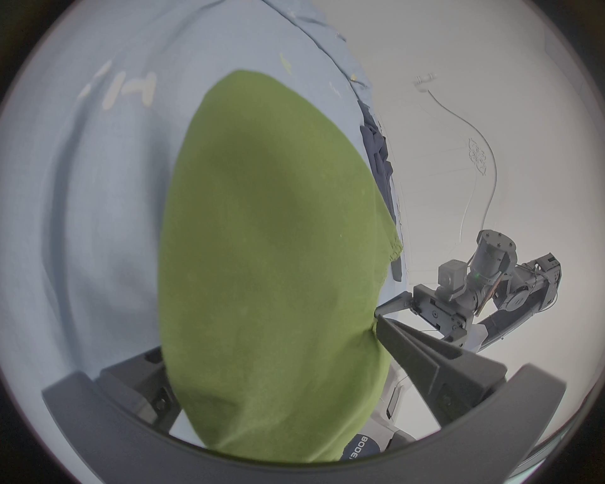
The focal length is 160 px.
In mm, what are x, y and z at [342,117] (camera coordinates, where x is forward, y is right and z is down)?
(289, 84, -265)

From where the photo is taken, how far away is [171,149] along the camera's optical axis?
62 mm

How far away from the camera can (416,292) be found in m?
0.21

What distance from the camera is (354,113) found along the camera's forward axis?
0.40 m

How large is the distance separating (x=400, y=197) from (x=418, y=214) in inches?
5.62

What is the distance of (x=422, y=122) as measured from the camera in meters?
0.74

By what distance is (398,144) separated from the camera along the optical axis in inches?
33.52

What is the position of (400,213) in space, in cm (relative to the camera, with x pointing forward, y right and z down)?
(86.7, 58.2, -17.1)

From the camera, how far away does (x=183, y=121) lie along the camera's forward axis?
6.5 centimetres

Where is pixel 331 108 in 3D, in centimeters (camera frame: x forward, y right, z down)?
(24.8, 5.3, -24.6)

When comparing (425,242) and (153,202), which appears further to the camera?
(425,242)

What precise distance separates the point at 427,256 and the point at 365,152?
71.8 cm

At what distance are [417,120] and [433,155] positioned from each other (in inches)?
10.88

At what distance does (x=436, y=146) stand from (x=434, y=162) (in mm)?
109

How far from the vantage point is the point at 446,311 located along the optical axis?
6.10 inches

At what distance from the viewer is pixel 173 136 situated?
6.2cm

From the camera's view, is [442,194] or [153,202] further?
[442,194]

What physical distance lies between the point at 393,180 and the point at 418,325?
0.88m

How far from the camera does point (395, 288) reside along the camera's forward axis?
0.51 meters

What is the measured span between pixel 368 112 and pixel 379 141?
18.8cm
